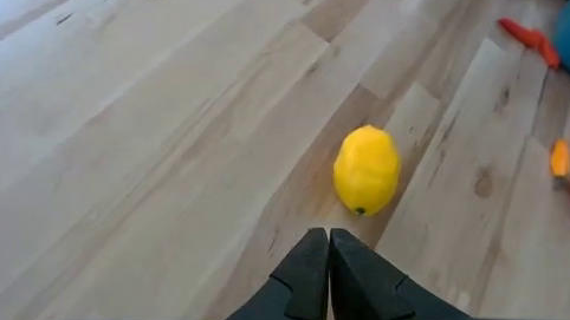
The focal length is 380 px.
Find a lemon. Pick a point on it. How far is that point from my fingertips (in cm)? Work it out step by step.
Where the fingertips would meet: at (331, 248), depth ≈ 11.0 cm
Lemon: at (366, 169), depth ≈ 26.7 cm
Forward = object depth - fingertip depth = 26.7 - 11.0 = 15.7 cm
Right of the fingertips ≈ 3.9 cm
Down from the fingertips ≈ -2.7 cm
Total distance = √(forward² + right² + down²) = √(15.7² + 3.9² + (-2.7)²) = 16.4 cm
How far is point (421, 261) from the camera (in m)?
0.303
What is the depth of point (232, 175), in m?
0.283
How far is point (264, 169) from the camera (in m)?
0.293
